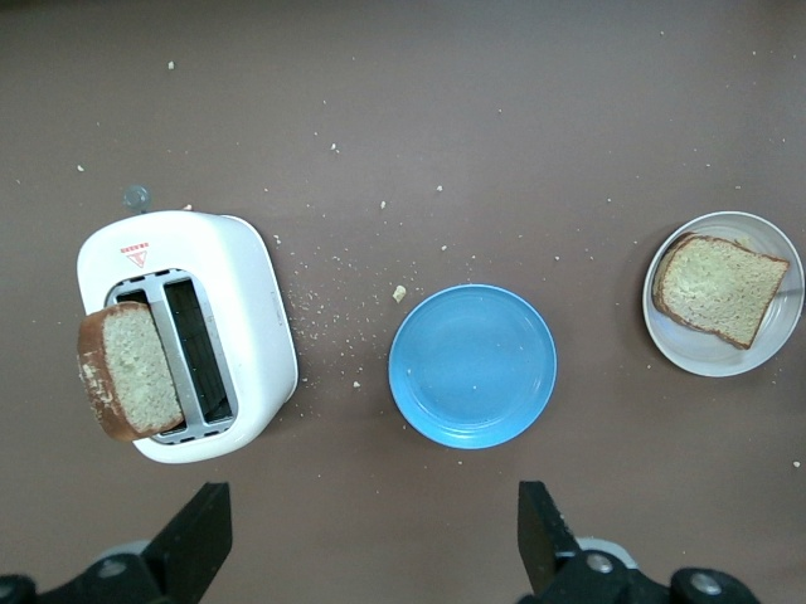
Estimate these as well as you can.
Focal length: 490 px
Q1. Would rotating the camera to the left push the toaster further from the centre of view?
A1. no

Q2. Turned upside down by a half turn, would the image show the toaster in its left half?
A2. no

